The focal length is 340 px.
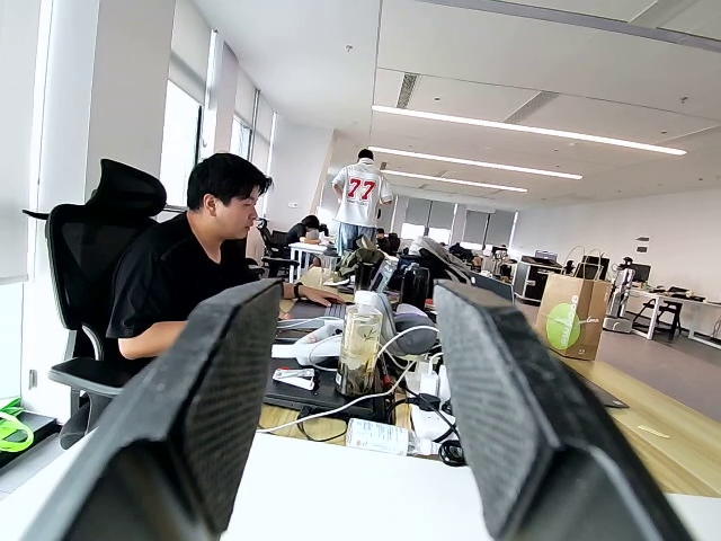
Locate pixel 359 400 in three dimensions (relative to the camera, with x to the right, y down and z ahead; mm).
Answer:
(1, 211, 599)

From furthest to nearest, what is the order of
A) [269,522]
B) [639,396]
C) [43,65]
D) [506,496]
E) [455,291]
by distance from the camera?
[43,65], [639,396], [269,522], [455,291], [506,496]

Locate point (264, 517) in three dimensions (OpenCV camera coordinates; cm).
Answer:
(-10.1, 25.2, 36.3)

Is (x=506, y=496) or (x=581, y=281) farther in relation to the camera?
(x=581, y=281)

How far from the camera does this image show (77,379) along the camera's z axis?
0.83m

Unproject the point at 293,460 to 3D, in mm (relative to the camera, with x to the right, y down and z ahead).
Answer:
(-88, 241, 458)

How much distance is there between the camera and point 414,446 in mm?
506

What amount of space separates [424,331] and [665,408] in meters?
0.67

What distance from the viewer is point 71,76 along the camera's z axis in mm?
1250

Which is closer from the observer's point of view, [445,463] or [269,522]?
[269,522]

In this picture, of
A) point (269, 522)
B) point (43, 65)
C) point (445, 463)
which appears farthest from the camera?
point (43, 65)

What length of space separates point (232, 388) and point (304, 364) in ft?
2.07

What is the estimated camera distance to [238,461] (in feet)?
0.24

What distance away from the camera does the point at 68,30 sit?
4.033 feet

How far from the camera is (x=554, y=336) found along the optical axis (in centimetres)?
125.5

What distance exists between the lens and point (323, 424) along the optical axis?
0.56m

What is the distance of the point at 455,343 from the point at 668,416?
104.8 cm

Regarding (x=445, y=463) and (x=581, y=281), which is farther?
(x=581, y=281)

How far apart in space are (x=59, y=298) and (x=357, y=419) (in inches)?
36.13

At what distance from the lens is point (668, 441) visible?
673 millimetres

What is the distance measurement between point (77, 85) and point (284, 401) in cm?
147.5

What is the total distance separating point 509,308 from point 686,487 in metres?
0.73

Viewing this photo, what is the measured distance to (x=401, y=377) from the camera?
2.229 feet
